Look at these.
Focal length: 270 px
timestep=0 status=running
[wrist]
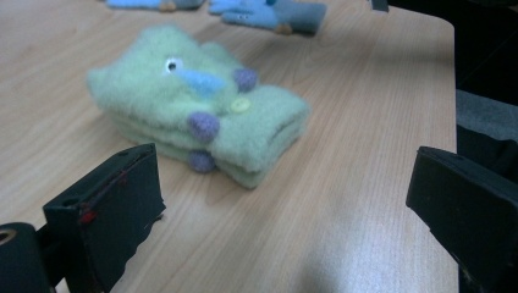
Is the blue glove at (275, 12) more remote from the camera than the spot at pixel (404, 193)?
yes
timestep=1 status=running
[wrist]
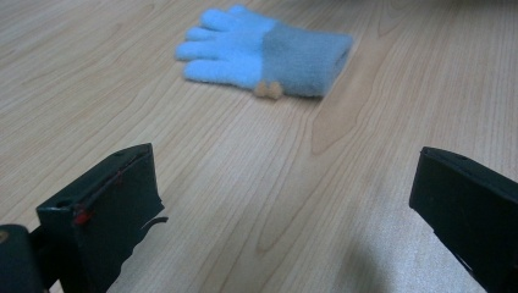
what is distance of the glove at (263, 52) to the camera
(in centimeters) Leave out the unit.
18.4
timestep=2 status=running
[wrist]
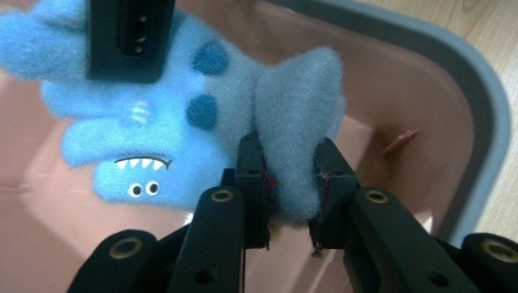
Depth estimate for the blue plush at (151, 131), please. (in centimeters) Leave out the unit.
9.9
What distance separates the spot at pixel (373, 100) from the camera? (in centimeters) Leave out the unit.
14.2
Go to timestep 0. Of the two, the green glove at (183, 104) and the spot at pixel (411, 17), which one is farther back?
spot at pixel (411, 17)
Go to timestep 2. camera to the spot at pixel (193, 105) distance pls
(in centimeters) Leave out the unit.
10.7
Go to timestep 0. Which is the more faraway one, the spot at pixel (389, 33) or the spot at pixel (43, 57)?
spot at pixel (389, 33)
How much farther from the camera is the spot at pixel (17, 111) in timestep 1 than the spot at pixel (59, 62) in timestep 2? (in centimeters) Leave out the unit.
9.9
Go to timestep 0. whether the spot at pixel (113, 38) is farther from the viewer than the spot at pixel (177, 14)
no
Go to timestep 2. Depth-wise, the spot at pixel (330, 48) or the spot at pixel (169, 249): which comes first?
spot at pixel (169, 249)
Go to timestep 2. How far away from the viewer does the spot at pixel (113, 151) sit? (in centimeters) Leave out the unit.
9.1
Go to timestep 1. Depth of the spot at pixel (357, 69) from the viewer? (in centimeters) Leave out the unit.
18.6
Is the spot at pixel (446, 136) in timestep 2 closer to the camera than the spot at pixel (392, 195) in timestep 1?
yes
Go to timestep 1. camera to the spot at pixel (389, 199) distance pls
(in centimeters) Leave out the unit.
12.6
